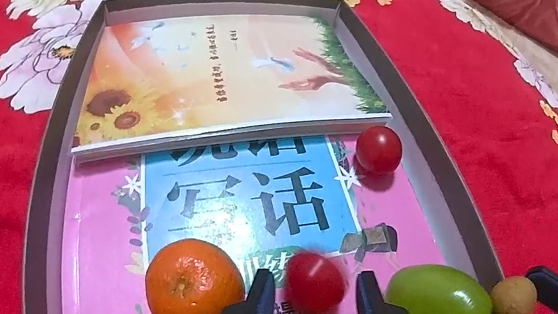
**Would shoving the red tomato at [377, 145] rightward bring it closer to the middle of the picture?**
no

**If we cropped this photo down to only its left half, would the red tomato at [377, 145] still be in it?**
no

**If the robot kept only the right half of the image, would the green apple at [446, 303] still be visible?**
yes

**If someone blew on the green apple from the side facing away from the middle of the photo, which way would it drift in the image, right or left?**
left

